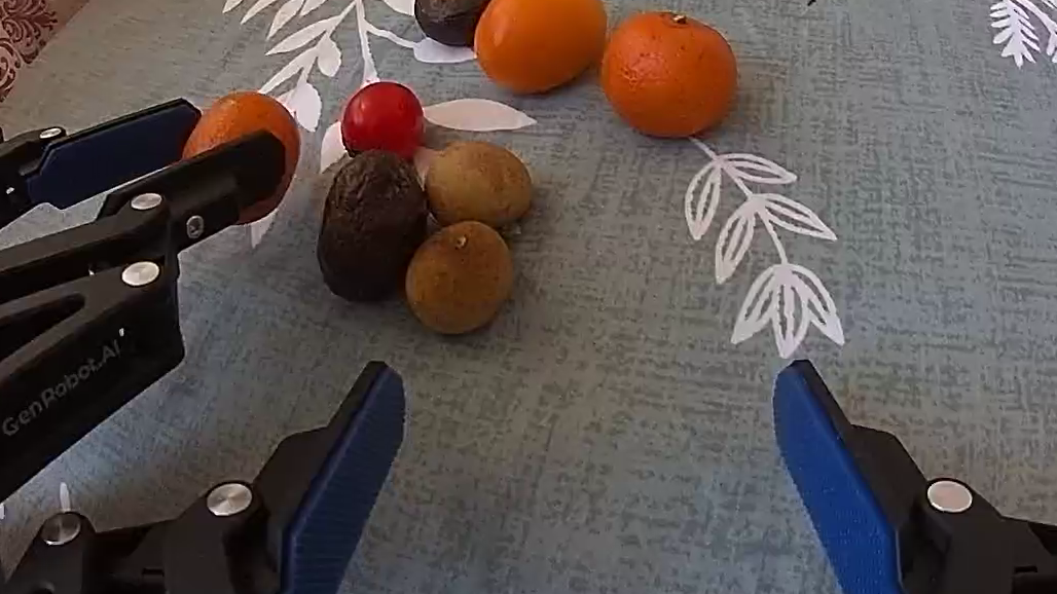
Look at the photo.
From the camera's view, the dark fruit @ [370, 238] is not on which side of the smooth orange fruit @ [541, 30]: left or right? right
To check whether a tray fits between them, you run a ruler from the dark fruit @ [370, 238] toward the smooth orange fruit @ [541, 30]. Which way in the picture does it point, right or left? right
Scanning this photo from top to bottom, which do you reach first, the smooth orange fruit @ [541, 30] or the dark fruit @ [370, 238]? the smooth orange fruit
